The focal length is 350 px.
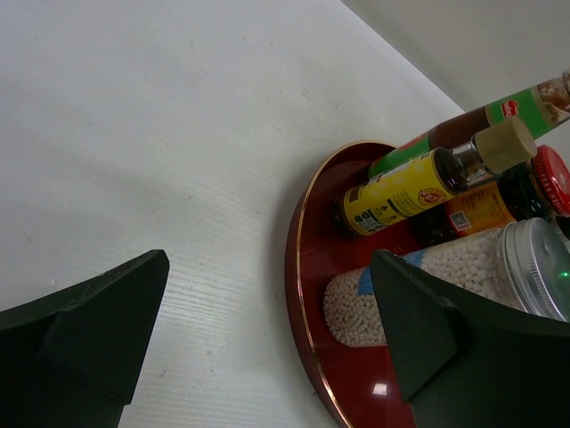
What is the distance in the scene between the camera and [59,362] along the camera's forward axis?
0.259 feet

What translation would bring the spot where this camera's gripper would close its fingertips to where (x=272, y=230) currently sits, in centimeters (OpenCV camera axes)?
(0.0, -0.8, 12.2)

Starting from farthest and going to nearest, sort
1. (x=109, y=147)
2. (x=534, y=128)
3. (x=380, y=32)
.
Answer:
(x=380, y=32) > (x=534, y=128) > (x=109, y=147)

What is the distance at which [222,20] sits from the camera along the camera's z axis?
318mm

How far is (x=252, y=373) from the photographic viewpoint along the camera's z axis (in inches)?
8.82

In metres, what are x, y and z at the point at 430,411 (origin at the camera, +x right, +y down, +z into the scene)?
(0.041, 0.052, 0.092)

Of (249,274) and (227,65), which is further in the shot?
(227,65)

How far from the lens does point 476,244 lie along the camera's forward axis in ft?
0.612

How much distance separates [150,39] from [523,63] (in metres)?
0.562

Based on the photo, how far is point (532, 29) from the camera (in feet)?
1.604

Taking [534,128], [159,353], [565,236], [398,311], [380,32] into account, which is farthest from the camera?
[380,32]

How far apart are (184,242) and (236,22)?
0.744ft

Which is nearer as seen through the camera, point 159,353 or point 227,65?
point 159,353

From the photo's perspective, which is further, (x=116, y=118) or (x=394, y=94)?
(x=394, y=94)

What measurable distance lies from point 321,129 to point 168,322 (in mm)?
235

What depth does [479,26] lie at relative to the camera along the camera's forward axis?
496 mm

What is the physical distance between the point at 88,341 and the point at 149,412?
118mm

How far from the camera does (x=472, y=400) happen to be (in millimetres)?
73

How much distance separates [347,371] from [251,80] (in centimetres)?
25.9

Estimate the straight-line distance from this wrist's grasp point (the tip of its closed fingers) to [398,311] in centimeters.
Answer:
5.8

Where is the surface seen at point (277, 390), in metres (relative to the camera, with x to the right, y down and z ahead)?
(-0.001, 0.114, 0.230)

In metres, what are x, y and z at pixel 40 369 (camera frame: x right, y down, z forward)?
(-0.051, 0.032, 0.073)

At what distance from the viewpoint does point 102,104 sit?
224mm

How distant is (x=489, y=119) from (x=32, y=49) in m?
0.311

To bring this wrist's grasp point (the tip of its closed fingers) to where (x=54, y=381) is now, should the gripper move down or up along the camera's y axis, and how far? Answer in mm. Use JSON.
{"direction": "down", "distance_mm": 20}

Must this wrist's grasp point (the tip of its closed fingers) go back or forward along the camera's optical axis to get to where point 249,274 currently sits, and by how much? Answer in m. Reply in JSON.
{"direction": "forward", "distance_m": 0.097}

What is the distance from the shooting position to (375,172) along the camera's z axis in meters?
0.329
